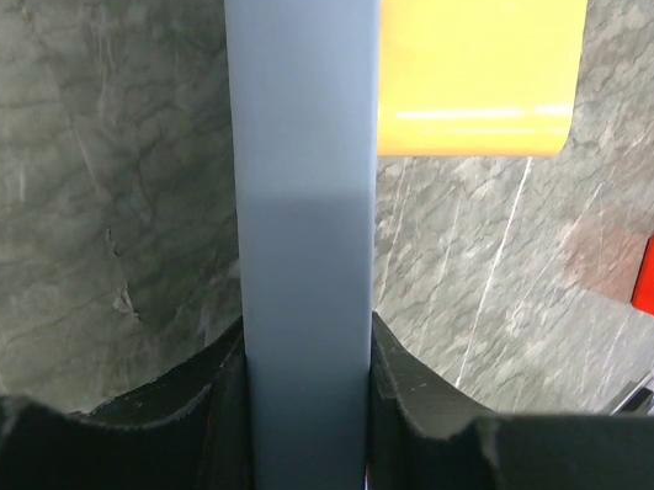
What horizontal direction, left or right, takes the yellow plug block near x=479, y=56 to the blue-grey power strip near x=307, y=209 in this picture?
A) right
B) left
B
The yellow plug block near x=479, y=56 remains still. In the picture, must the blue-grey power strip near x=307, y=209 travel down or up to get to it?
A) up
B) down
A
